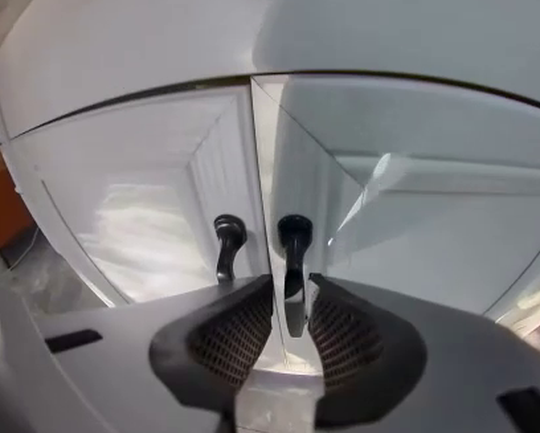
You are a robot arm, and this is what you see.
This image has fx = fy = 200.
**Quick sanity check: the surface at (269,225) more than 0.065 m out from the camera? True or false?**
true

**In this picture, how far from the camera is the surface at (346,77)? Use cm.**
5.3 cm

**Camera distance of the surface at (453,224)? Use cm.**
9.3 cm

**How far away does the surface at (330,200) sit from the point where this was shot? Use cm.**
8.5 cm

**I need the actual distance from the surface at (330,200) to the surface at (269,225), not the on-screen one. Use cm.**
4.2 cm

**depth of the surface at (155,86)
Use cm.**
6.7 cm

